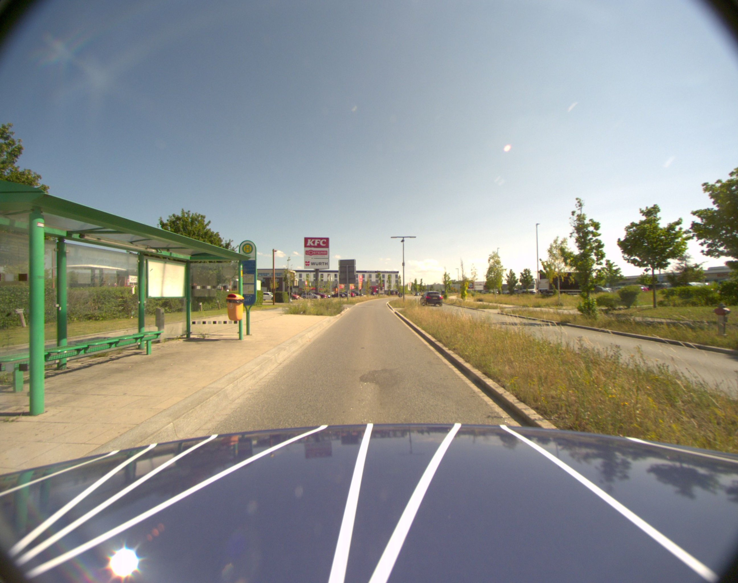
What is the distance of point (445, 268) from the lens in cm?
4113

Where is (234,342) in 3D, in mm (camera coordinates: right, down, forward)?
(-4069, 1432, 7771)

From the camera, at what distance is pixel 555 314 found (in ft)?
52.6

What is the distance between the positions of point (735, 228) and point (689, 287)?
8277 mm

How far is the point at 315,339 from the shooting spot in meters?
9.31

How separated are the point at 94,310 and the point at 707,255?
27.4 metres

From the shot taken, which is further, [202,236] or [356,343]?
[202,236]

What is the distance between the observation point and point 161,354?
20.0 feet

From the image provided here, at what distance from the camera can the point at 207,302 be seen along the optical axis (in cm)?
1749

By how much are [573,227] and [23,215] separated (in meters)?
17.2

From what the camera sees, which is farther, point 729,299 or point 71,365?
point 729,299

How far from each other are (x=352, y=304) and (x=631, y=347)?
25.4 metres

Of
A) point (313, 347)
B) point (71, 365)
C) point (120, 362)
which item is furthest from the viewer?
point (313, 347)

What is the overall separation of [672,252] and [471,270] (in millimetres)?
36293

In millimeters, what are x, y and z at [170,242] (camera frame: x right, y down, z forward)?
(-3489, -900, 4532)

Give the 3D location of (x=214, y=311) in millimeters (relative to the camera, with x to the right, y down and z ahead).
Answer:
(-10661, 1183, 17756)

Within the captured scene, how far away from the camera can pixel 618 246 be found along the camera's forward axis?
16833 millimetres

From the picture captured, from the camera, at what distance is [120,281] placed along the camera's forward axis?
5.41 m

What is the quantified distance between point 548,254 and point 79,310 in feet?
107

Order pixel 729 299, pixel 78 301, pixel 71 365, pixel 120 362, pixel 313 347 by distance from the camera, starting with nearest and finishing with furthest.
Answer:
pixel 71 365 < pixel 120 362 < pixel 313 347 < pixel 78 301 < pixel 729 299

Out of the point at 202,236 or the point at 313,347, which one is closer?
the point at 313,347

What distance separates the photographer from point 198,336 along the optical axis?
7.33m

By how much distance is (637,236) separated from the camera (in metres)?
15.9
